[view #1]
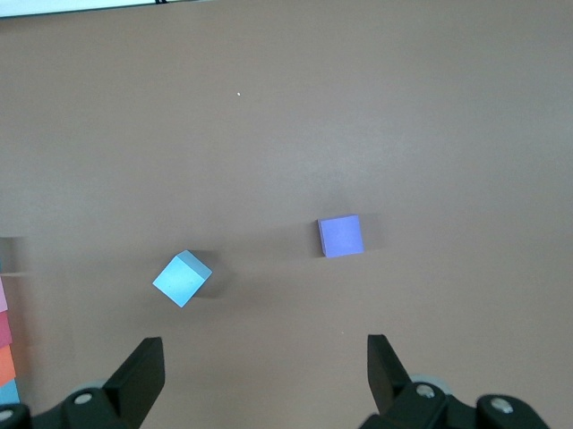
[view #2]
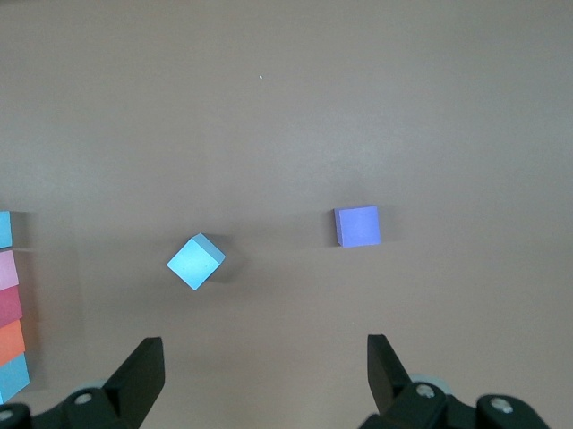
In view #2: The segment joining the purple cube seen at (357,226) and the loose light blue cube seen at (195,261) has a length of 257 mm.
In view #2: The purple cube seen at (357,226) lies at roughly 534 mm from the camera.
